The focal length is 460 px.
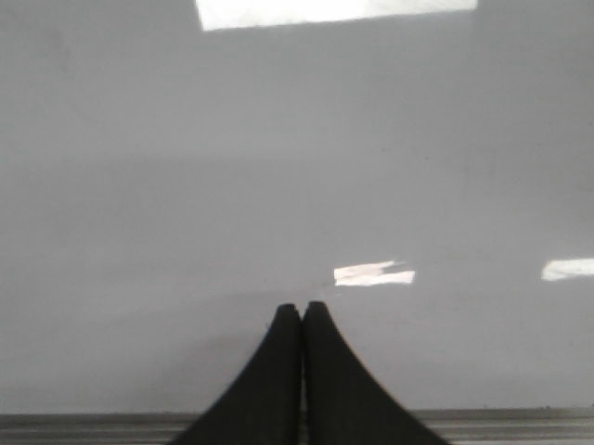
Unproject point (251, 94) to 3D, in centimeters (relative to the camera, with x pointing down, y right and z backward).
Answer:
(-3.8, -1.4, -14.7)

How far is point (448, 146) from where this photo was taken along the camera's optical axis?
0.154m

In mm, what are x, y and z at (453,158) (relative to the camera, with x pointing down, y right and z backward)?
(-18, 53, -153)

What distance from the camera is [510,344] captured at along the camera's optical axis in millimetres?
151

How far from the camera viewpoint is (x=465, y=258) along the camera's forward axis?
152 mm

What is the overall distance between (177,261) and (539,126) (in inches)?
5.06

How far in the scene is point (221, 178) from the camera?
15.0 cm

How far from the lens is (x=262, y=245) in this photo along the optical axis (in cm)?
15.0

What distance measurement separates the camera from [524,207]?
0.504 feet

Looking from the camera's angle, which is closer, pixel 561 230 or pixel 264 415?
pixel 264 415

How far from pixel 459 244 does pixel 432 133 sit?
38 millimetres

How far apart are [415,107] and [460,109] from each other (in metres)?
0.015

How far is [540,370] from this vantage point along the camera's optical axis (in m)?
0.150

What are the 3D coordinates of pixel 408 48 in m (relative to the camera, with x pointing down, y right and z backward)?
(-0.054, 0.038, -0.153)

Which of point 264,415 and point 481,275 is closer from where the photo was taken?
point 264,415

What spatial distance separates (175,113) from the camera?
0.147 m

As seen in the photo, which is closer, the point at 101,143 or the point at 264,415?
the point at 264,415

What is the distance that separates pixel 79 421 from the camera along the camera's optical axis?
0.475ft

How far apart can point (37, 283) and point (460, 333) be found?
5.35 inches

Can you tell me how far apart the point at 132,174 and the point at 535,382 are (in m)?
0.147
